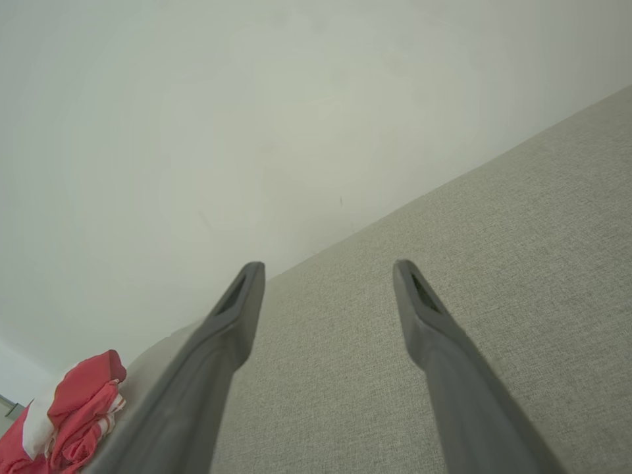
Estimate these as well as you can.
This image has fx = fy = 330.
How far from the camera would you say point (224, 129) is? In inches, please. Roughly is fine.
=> 24
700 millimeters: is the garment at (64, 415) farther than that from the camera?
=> nope
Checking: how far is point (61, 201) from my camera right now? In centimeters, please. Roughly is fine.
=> 74
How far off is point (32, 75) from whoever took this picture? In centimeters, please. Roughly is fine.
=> 61
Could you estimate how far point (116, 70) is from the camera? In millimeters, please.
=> 586
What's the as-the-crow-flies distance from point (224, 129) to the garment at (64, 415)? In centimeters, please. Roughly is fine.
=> 50
